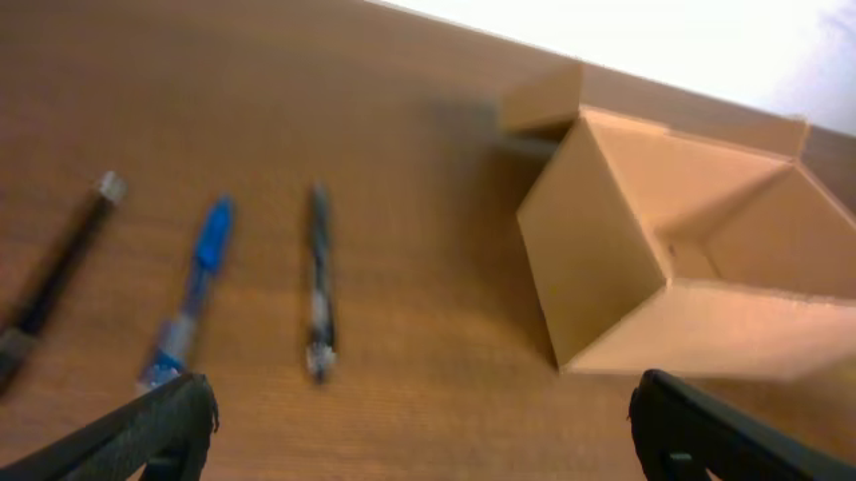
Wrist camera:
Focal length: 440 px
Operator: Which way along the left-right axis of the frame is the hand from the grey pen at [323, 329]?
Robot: right
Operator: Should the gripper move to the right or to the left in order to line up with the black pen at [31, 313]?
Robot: left
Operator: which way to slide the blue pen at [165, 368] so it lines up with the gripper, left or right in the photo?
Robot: right
